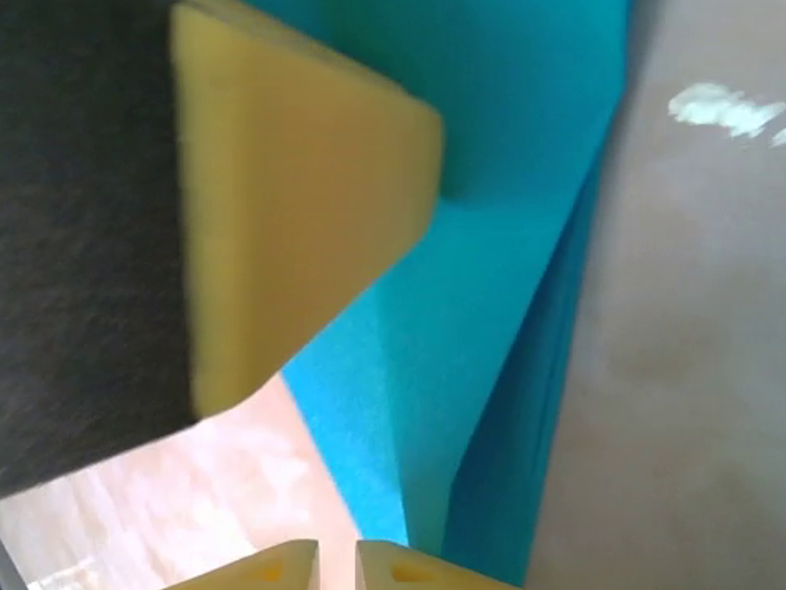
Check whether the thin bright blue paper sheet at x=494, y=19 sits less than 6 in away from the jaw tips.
yes

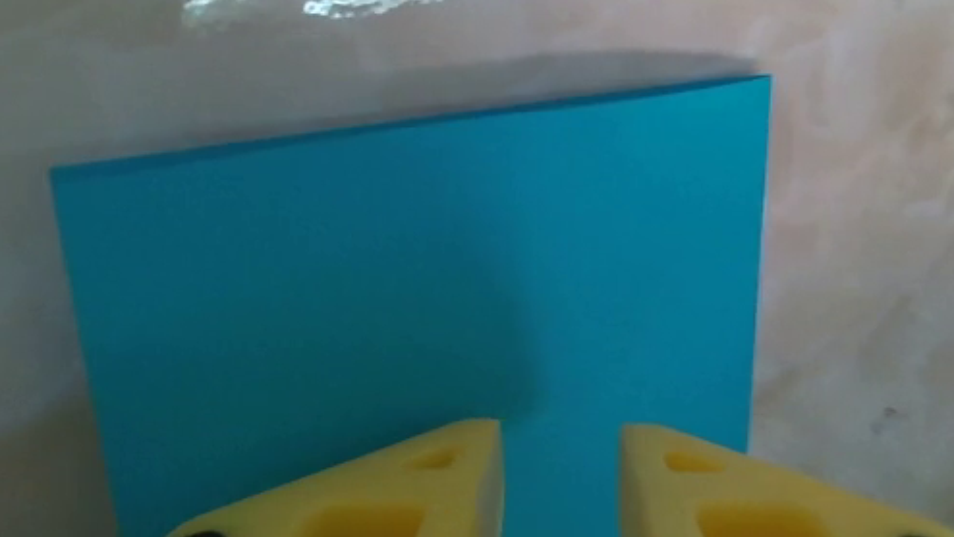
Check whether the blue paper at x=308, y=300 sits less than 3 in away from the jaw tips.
yes

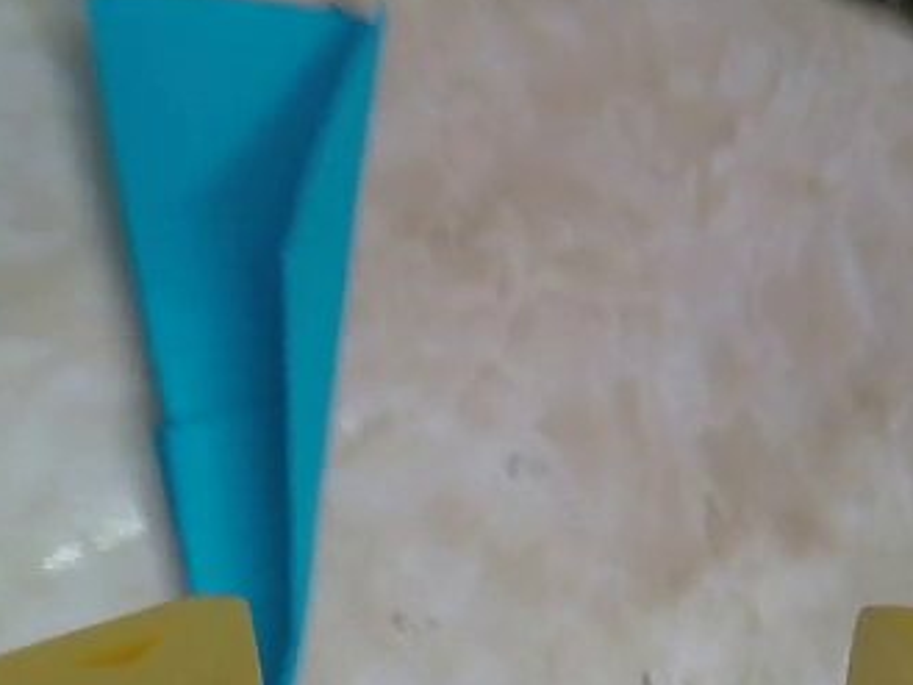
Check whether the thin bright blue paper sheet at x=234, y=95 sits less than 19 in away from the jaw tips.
yes

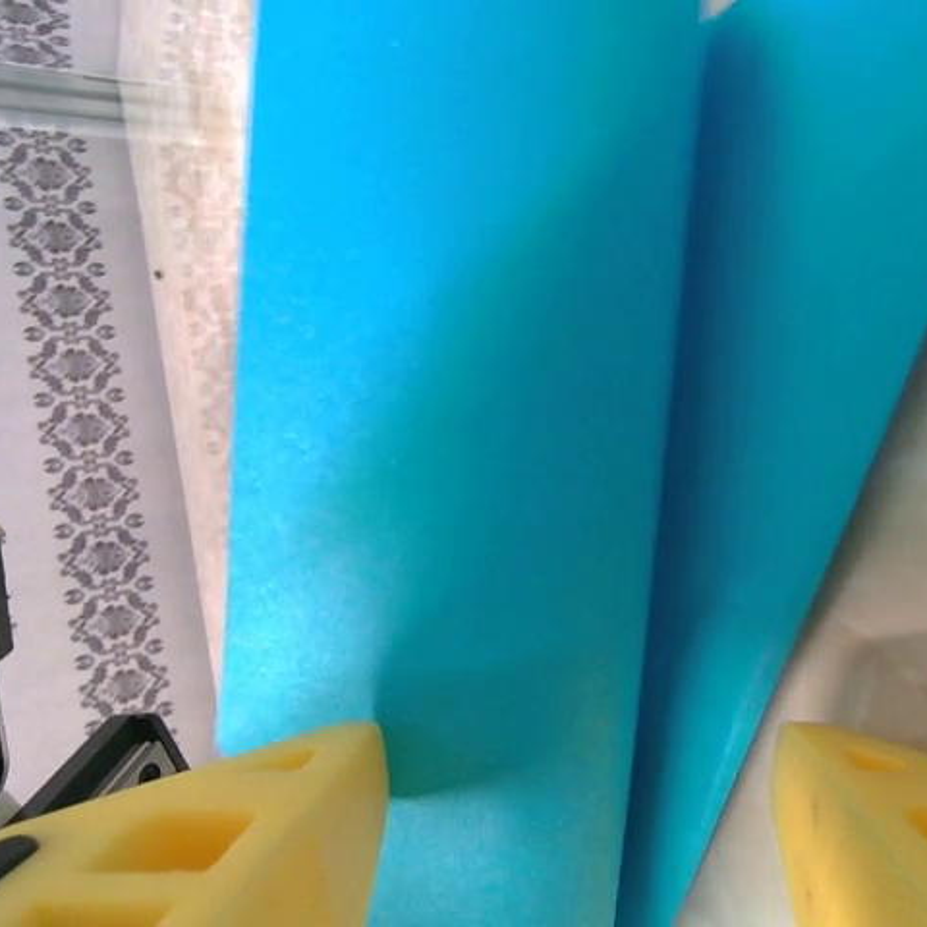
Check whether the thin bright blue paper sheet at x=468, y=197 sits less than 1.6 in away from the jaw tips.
no

